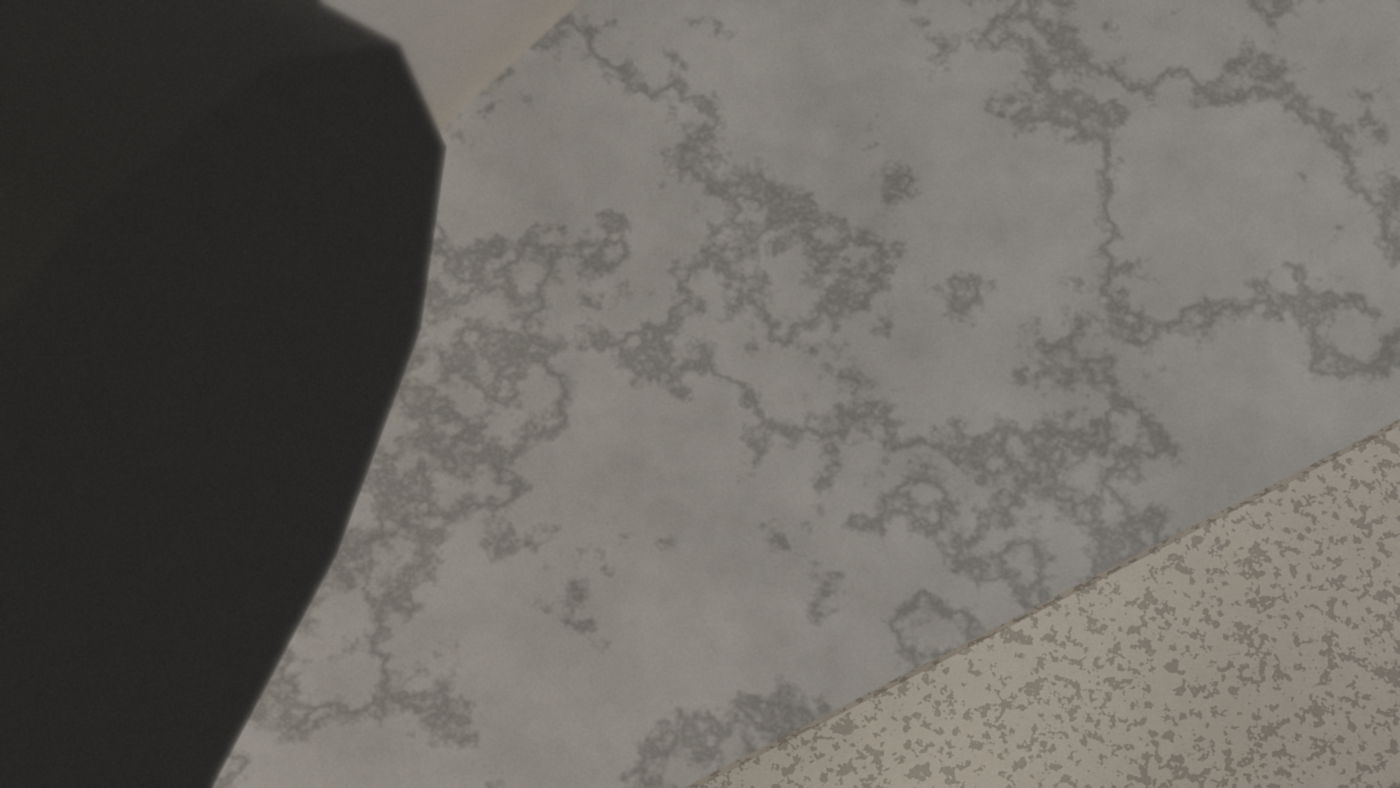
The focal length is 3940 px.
1. If you measured from the camera, how much farther would the spot at (x=329, y=0) be than the spot at (x=153, y=134)?
(A) 3cm
(B) 6cm
(B) 6cm
2. Which one's nearer, the spot at (x=187, y=84) or the spot at (x=417, y=265)?
(A) the spot at (x=187, y=84)
(B) the spot at (x=417, y=265)
(A) the spot at (x=187, y=84)
3. I need to know: is the spot at (x=97, y=336) over 40cm from the camera?
(A) No
(B) Yes
(A) No
